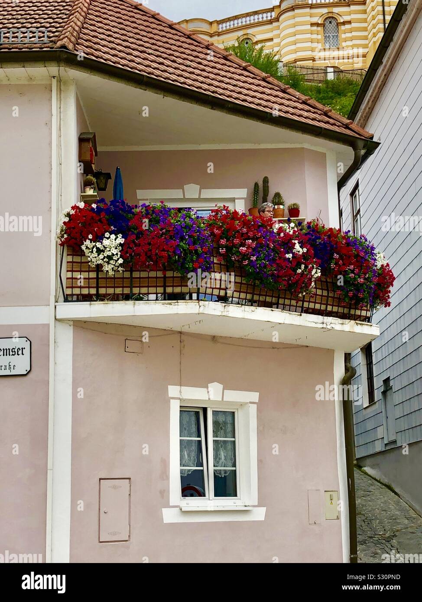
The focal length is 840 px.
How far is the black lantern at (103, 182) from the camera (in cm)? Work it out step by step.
Opposite edges: (101, 170), (101, 191)
Real size ≈ 30.8 cm
Size in the image = 191 - 170 = 21 px
Depth = focal length × real size / size in the image = 840 × 30.8 / 21 = 1232.0 cm
